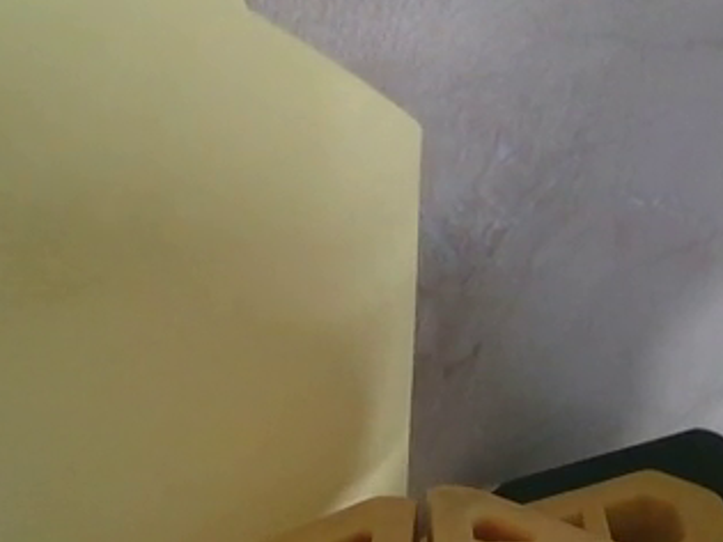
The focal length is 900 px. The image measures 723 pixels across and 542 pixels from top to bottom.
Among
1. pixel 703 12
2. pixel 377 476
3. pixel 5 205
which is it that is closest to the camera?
pixel 5 205

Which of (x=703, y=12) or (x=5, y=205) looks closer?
(x=5, y=205)

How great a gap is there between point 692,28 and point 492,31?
6.7 centimetres

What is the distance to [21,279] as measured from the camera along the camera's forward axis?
77 millimetres

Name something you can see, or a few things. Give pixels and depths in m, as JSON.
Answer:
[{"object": "yellow paper", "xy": [28, 230], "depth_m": 0.077}]

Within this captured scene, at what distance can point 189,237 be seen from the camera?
0.089m

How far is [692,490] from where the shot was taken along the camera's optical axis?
12.8cm

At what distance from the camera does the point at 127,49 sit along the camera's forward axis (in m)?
0.080

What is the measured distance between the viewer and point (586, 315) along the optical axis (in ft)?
0.551

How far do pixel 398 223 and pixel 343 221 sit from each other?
12 mm

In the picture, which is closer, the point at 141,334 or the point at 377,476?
the point at 141,334

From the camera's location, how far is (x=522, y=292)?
149 millimetres

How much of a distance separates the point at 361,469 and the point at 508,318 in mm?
39

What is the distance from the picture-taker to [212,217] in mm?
91

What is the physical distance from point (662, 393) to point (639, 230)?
49 mm

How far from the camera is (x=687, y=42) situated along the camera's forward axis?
17.2cm

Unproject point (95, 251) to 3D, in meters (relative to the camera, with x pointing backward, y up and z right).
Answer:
(-0.082, 0.002, -0.024)

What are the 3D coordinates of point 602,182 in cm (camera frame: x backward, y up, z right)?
(-16.0, 1.6, 4.4)
